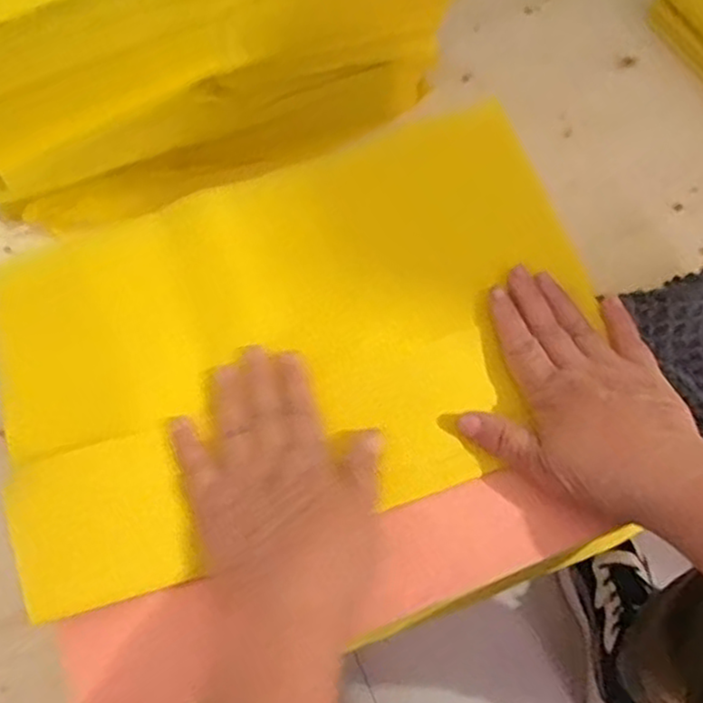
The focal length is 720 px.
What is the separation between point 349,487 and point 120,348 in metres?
0.155

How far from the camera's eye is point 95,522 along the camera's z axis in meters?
0.364

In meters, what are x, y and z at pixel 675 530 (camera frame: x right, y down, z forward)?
(0.154, 0.087, 0.357)

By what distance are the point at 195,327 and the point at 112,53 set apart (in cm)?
20.0

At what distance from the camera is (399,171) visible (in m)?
0.457

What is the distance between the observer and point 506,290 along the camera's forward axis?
443 mm

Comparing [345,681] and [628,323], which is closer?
[628,323]

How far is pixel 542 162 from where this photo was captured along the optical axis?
0.625m

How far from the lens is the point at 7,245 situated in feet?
1.885

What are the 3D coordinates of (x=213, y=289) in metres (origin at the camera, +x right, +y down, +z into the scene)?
(-0.086, -0.037, 0.433)

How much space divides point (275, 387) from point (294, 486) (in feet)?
0.219

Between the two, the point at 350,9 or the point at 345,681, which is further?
the point at 345,681

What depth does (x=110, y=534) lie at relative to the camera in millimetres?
364

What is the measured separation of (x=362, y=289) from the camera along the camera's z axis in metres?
0.435

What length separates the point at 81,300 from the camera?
0.412 meters

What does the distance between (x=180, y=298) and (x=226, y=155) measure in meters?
0.208

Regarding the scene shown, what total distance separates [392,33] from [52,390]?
378 millimetres

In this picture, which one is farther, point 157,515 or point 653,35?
point 653,35

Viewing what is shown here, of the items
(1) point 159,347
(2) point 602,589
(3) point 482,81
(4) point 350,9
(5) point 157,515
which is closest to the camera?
(5) point 157,515

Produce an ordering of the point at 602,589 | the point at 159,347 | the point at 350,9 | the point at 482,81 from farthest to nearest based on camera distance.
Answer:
the point at 602,589, the point at 482,81, the point at 350,9, the point at 159,347

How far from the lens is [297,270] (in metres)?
0.437

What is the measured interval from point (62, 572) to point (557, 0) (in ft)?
2.176

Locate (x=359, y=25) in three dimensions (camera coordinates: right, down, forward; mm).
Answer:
(3, -246, 548)
